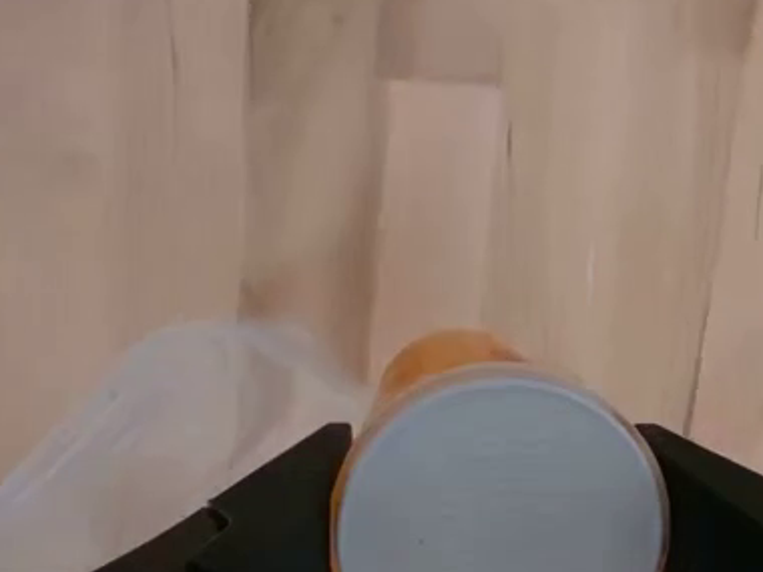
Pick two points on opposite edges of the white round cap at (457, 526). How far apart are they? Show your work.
Physical size ≈ 4.4 cm
Edge pixels: (336, 526), (665, 526)
Size in the image = 665 - 336 = 329 px
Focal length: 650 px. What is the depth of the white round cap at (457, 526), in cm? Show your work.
Distance from the camera = focal length * physical size / size in the image = 650 * 4.4 / 329 = 8.7 cm
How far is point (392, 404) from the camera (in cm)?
8.7
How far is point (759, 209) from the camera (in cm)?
25.3
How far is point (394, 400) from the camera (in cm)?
8.8
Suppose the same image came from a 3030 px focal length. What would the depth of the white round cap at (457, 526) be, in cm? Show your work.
Distance from the camera = focal length * physical size / size in the image = 3030 * 4.4 / 329 = 40.5 cm
